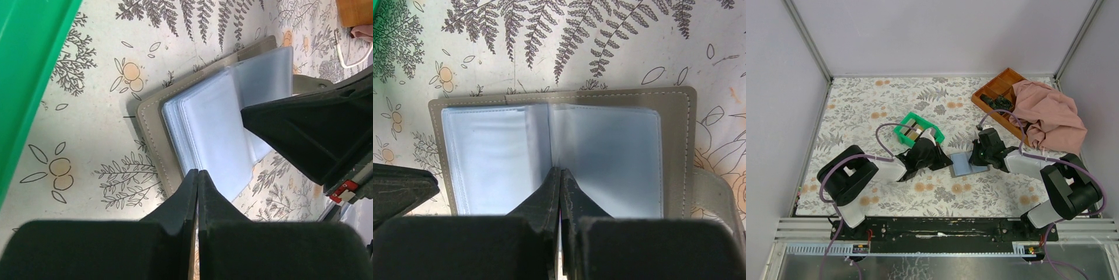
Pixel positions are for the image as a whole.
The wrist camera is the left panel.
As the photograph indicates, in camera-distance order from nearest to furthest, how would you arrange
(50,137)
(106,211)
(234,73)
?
(50,137) → (106,211) → (234,73)

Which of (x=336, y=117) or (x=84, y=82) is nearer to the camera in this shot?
(x=84, y=82)

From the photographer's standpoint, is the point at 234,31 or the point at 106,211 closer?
the point at 106,211

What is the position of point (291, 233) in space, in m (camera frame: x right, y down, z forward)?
(0.014, 0.012, 0.031)

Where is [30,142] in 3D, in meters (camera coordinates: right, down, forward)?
(-0.068, 0.001, 0.113)

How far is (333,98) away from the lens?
0.152 meters

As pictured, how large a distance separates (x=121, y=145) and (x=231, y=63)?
10.5 centimetres

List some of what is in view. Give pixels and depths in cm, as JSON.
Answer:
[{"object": "card holder", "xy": [210, 122], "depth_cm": 16.5}]

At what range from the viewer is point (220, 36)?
0.598ft

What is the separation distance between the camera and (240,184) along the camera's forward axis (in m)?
0.202

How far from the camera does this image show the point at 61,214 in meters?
0.126

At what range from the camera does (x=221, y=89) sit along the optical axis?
0.168m

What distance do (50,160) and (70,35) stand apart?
0.189 ft

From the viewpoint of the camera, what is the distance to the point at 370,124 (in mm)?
142

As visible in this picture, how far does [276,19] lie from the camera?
229 mm

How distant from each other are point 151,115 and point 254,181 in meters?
0.140

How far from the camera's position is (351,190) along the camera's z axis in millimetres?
156

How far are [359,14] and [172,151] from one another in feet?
1.078
